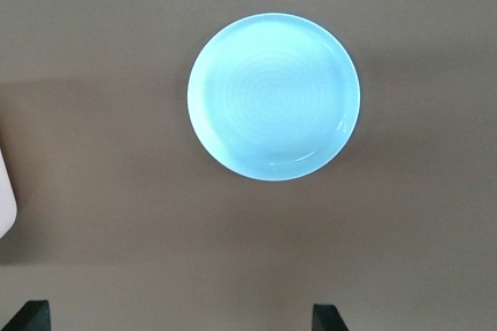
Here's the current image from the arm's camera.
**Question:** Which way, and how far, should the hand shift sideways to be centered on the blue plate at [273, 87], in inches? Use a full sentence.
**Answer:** The sideways correction needed to align the end effector with the blue plate at [273, 87] is 3.0 inches right.

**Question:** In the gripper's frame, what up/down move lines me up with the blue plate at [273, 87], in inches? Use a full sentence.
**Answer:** In gripper coordinates, the vertical correction needed to align with the blue plate at [273, 87] is 3.6 inches up.

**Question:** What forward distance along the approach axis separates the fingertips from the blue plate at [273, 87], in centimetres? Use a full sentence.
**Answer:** To be level with the blue plate at [273, 87], the gripper must still advance 33.3 centimetres.

